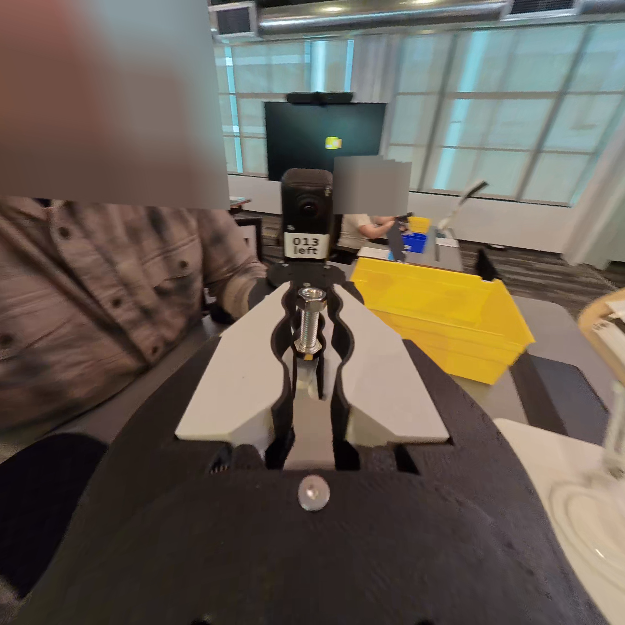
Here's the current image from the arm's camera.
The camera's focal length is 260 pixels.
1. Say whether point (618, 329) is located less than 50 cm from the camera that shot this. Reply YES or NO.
YES
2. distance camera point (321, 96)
around 311.7 cm
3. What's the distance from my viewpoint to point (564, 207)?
around 409.8 cm
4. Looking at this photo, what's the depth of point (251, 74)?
around 461.6 cm
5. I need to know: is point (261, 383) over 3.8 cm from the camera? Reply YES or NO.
YES
